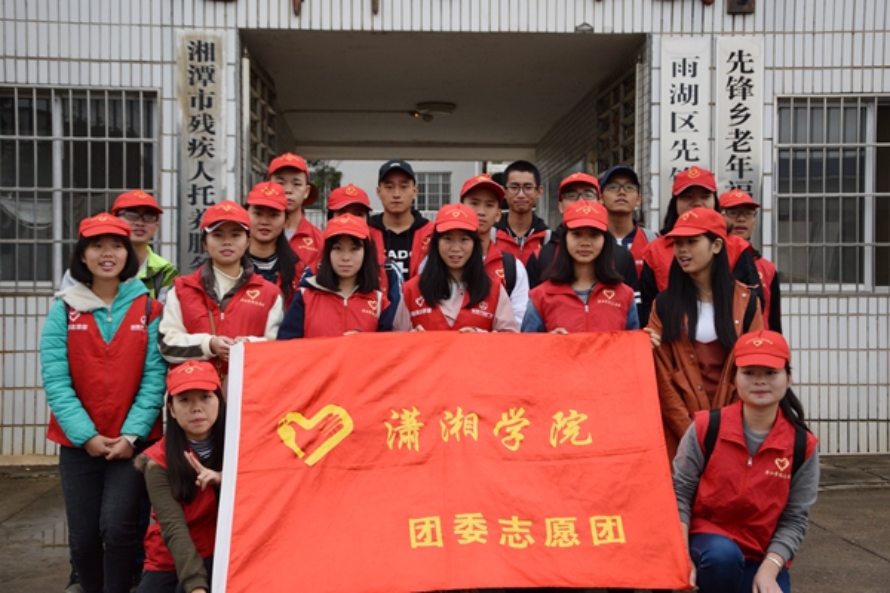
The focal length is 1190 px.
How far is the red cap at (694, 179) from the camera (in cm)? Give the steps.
Endpoints: (672, 186), (716, 183)
True size ≈ 18.1 cm
Size in pixels = √((716 - 672)² + (186 - 183)²) = 44 px
Distance from the camera = focal length × true size / size in pixels = 1190 × 18.1 / 44 = 489.5 cm
